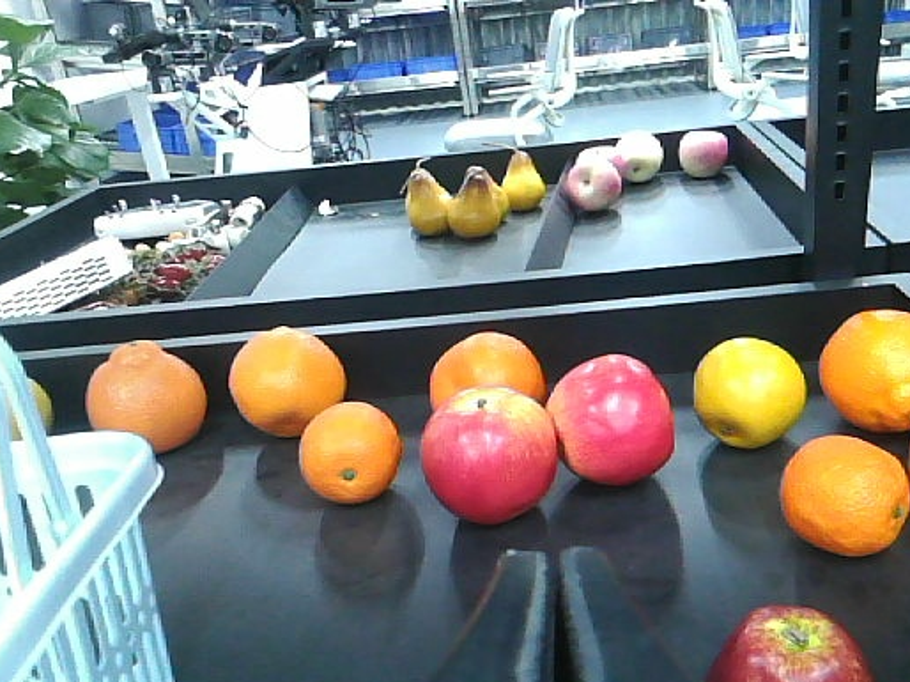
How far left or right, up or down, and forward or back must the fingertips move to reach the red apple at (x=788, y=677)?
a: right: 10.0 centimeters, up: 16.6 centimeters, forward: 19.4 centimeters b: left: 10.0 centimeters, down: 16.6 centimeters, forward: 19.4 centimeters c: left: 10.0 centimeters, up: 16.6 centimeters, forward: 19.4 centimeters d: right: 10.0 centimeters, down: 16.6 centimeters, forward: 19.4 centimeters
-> d
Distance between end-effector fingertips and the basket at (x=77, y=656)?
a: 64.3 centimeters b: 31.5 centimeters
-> b
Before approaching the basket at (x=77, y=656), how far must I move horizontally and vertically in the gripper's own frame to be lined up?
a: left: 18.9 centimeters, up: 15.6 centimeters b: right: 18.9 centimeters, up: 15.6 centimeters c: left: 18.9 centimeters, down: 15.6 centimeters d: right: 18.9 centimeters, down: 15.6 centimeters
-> c
